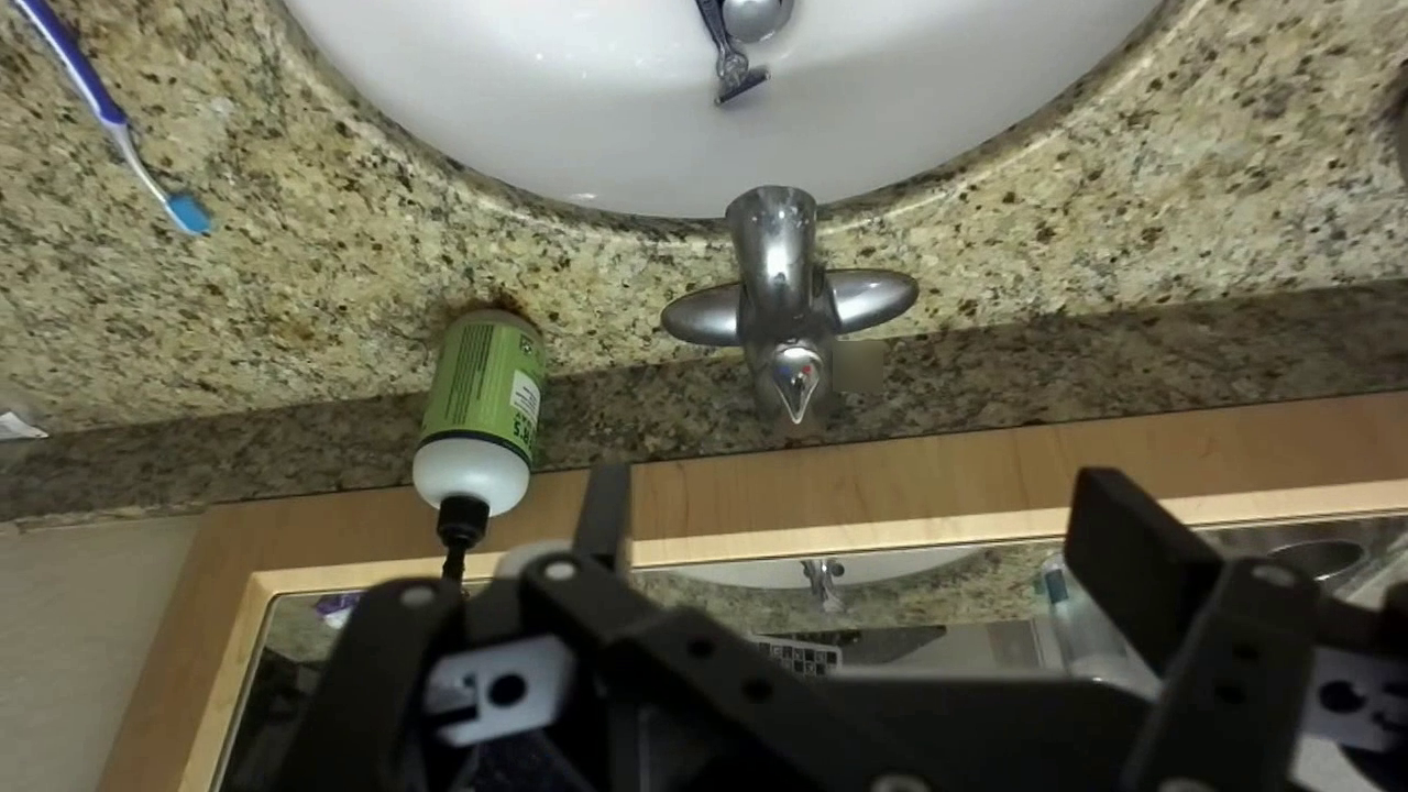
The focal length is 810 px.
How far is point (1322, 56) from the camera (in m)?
0.375
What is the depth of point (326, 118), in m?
0.400
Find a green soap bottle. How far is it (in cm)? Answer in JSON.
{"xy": [484, 386], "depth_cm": 46.9}
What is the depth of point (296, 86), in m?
0.385
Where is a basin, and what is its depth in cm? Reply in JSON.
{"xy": [529, 99], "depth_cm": 43.7}
